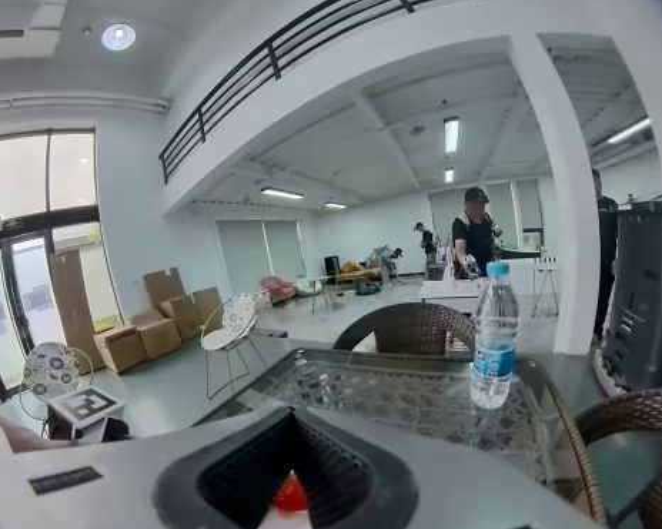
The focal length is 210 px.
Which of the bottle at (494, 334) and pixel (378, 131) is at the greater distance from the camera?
pixel (378, 131)
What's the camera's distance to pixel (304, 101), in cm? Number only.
173.2
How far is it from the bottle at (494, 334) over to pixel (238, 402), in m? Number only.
0.471
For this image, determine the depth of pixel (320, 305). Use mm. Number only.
4485
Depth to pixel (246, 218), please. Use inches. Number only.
191.1
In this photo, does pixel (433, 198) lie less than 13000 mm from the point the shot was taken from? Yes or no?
Yes.
